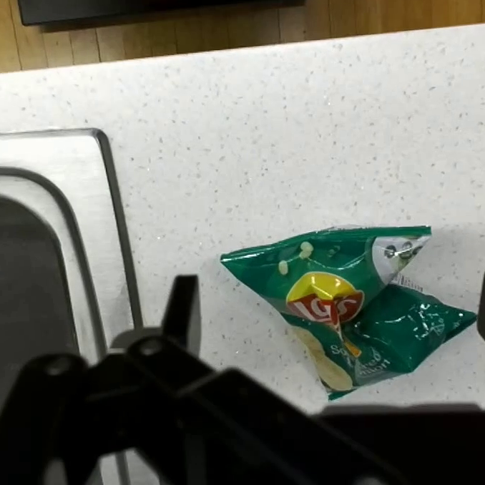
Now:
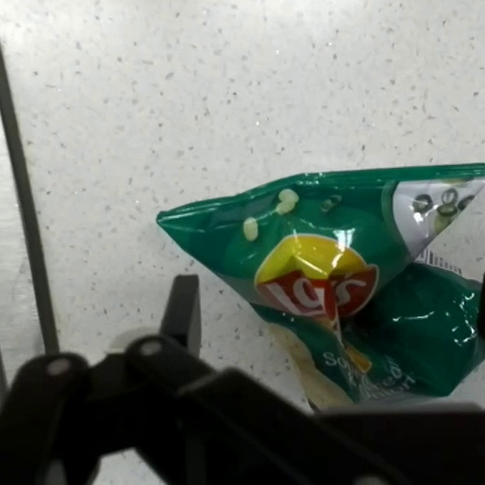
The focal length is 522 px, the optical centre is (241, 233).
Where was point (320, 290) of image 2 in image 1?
[327, 306]
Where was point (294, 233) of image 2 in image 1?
[311, 271]
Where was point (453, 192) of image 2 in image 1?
[409, 244]
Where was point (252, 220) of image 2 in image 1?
[284, 262]
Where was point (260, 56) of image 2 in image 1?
[284, 143]
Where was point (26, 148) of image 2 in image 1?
[125, 209]
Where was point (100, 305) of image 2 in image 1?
hidden
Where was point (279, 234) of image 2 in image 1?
[301, 271]
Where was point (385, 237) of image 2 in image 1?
[367, 272]
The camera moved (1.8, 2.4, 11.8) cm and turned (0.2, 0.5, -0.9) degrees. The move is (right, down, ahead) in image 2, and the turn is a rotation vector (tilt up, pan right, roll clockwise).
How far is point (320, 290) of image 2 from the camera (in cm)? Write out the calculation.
In image 1: (327, 306)
Lens distortion: small
Without the rotation = (327, 306) rotated by (-0.2, -0.5, 0.9) degrees = (321, 309)
Disparity in y = 309 - 290 = 19 px
Pixels from centre = 309 - 233 = 76 px
Depth = (focal length * move down - pixels from centre * move ahead) / disparity = (522 * 2.4 - 76 * 11.8) / 19 = (1252.8 - 896.8) / 19 = 356 / 19 = 18.7 cm
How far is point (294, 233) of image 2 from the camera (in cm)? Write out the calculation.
In image 1: (311, 271)
Lens distortion: small
Without the rotation = (311, 271) rotated by (-0.2, -0.5, 0.9) degrees = (306, 274)
Disparity in y = 274 - 233 = 41 px
Pixels from centre = 274 - 233 = 41 px
Depth = (focal length * move down - pixels from centre * move ahead) / disparity = (522 * 2.4 - 41 * 11.8) / 41 = (1252.8 - 483.8) / 41 = 769 / 41 = 18.8 cm
